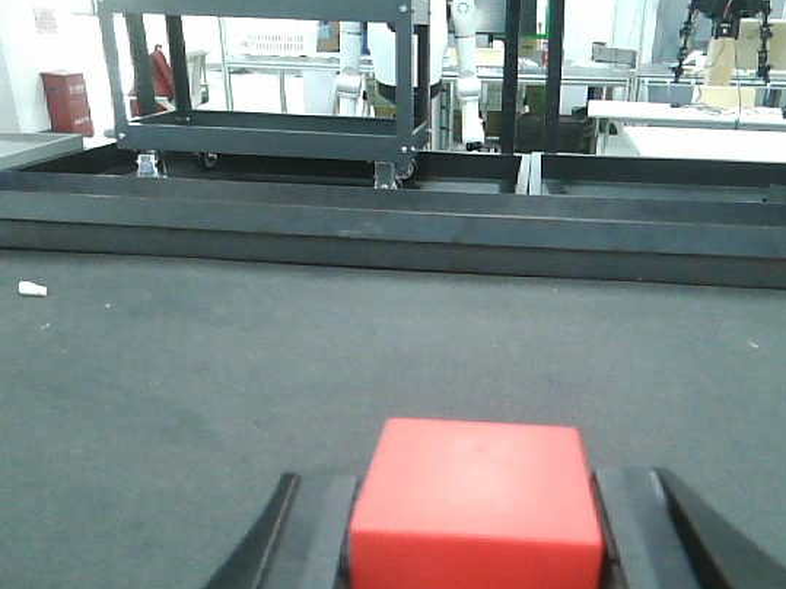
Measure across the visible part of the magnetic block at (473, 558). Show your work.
Real size: about 3.2 cm
Edge pixels: (350, 558), (601, 558)
Size in the image = 601 - 350 = 251 px
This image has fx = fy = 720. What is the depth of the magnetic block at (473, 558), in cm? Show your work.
Distance from the camera = focal length * real size / size in the image = 720 * 3.2 / 251 = 9.2 cm
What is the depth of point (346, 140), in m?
1.580
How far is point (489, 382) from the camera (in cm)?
66.2
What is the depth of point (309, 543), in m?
0.093
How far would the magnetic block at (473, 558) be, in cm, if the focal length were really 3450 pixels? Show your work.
Distance from the camera = focal length * real size / size in the image = 3450 * 3.2 / 251 = 44.0 cm
